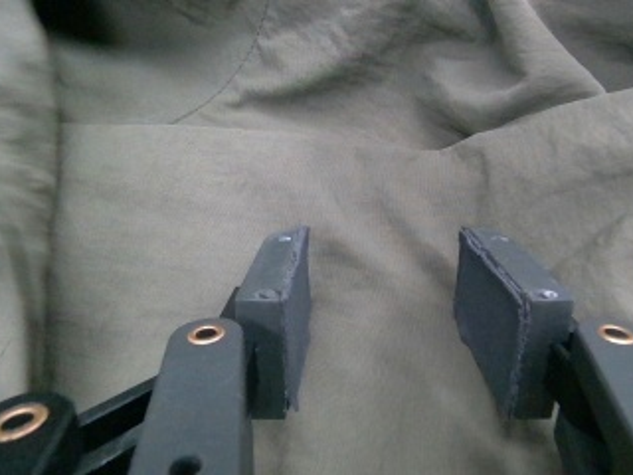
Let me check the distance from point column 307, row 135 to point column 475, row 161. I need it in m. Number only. 0.070
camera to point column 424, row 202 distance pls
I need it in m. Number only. 0.163
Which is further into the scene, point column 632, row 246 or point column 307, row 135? point column 307, row 135
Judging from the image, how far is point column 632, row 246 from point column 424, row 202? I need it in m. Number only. 0.072
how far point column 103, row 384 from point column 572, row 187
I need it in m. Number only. 0.172
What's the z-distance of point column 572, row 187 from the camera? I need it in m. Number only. 0.149
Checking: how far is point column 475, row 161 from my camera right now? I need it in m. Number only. 0.163
